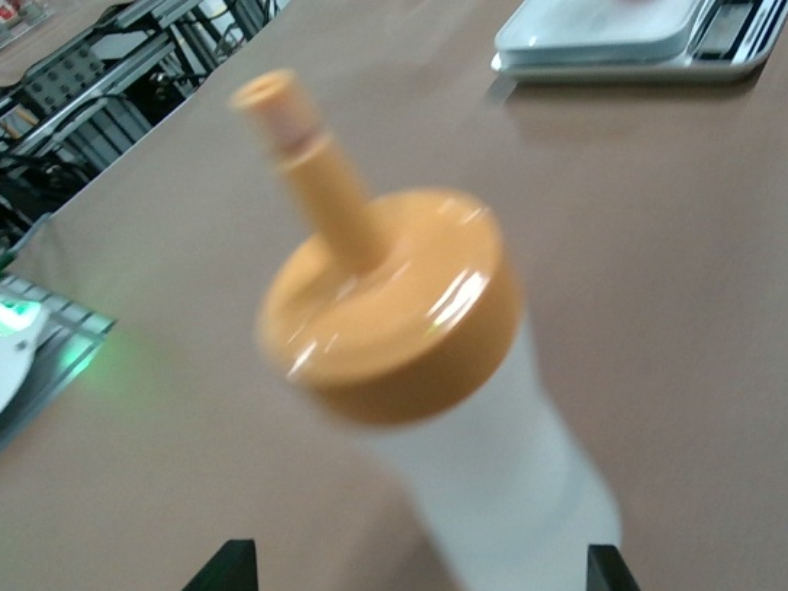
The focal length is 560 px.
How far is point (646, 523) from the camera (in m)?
0.223
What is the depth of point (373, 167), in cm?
45.0
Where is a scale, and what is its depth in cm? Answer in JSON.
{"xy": [555, 39], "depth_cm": 40.7}
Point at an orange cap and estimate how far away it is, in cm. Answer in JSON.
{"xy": [391, 315], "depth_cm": 10.2}
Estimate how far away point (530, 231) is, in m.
0.347
